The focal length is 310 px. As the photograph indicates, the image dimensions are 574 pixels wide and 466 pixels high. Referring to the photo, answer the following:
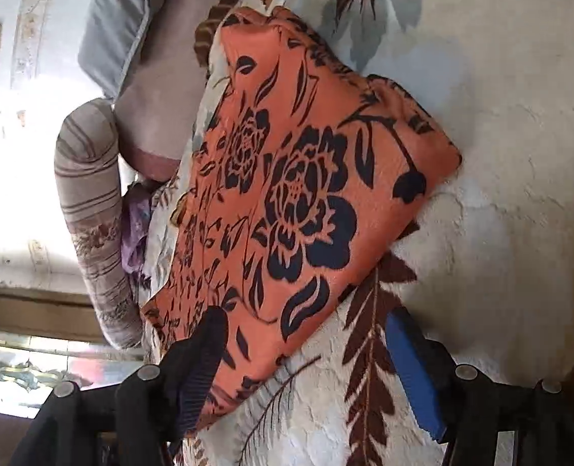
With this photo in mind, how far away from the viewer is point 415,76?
123 millimetres

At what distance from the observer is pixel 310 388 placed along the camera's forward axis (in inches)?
6.60

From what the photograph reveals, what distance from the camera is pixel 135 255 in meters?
0.705

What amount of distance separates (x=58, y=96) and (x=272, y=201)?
0.917 m

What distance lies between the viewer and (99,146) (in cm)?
49.8

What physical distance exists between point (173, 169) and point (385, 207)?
611mm

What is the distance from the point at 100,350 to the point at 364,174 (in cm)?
138.7

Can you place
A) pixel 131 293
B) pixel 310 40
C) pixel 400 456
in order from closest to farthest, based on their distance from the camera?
pixel 400 456 < pixel 310 40 < pixel 131 293

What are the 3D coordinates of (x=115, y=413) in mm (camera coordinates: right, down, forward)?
(-44, 45, 60)

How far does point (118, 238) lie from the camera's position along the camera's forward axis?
66.6 centimetres

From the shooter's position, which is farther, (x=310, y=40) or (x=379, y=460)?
(x=310, y=40)

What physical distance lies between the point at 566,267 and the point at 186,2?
0.580 m

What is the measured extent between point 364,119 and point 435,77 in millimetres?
39

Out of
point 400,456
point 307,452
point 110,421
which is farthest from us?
point 307,452

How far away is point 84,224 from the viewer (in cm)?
55.7

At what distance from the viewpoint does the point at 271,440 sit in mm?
196

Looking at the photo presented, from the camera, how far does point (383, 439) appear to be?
11.2 centimetres

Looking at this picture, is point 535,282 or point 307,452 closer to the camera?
point 535,282

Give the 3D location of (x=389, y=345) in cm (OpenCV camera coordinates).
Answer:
(3.8, 4.2, 10.6)

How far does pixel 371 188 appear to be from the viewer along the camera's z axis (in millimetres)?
119

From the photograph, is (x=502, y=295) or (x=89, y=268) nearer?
(x=502, y=295)

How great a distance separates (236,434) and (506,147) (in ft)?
1.007

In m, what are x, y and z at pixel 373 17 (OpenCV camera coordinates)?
(0.050, -0.129, 0.149)
